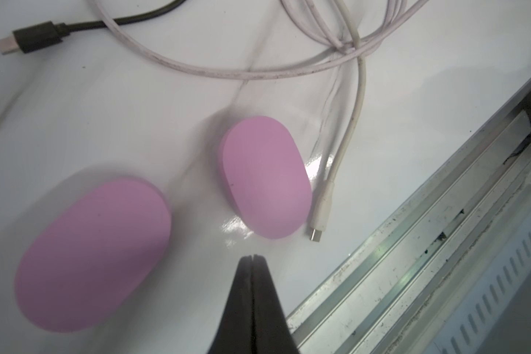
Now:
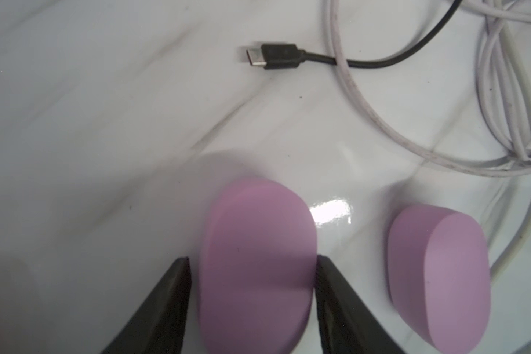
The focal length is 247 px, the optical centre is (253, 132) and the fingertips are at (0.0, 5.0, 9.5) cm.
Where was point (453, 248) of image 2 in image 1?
[252, 148]
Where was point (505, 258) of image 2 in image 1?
[344, 141]
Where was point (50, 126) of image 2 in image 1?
out of view
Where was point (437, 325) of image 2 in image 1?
[254, 217]
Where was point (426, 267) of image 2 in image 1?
[227, 173]
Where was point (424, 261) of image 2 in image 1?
[224, 168]
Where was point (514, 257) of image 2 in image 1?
[350, 139]
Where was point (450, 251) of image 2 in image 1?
[248, 151]
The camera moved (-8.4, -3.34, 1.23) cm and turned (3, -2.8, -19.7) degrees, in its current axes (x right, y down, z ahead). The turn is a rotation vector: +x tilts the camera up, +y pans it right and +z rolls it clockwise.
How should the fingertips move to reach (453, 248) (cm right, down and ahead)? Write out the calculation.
Match in image 1: (252, 148)
Lens distortion: small
Without the rotation = (252, 148) rotated by (-3, 2.8, 19.7) degrees = (256, 162)
Disparity in x = 256 - 453 = -197 px
Pixels from centre = 256 - 253 = 3 px
Depth = (focal length * move right - pixels from centre * move ahead) / disparity = (247 * (-8.4) - 3 * 1.23) / (-197) = (-2074.8 - 3.69) / (-197) = -2078.49 / (-197) = 10.6 cm
Right of the camera ~ 8.6 cm
Down from the camera ~ 4.6 cm
Offset = (right, down, depth) - fingertips = (8.6, 4.6, 10.6) - (0.0, 5.0, 9.5) = (8.6, -0.4, 1.1) cm
Is that point where the fingertips would close? no
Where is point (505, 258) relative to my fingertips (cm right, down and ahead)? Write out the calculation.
Match in image 1: (344, 141)
Lens distortion: small
Without the rotation = (344, 141) rotated by (-3, 2.8, 19.7) degrees = (348, 187)
Disparity in x = 348 - 505 = -157 px
Pixels from centre = 348 - 253 = 95 px
Depth = (focal length * move right - pixels from centre * move ahead) / disparity = (247 * (-8.4) - 95 * 1.23) / (-157) = (-2074.8 - 116.85) / (-157) = -2191.65 / (-157) = 14.0 cm
Right of the camera ~ 14.3 cm
Down from the camera ~ 6.7 cm
Offset = (right, down, depth) - fingertips = (14.3, 6.7, 14.0) - (0.0, 5.0, 9.5) = (14.3, 1.7, 4.5) cm
Is that point where the fingertips would close? no
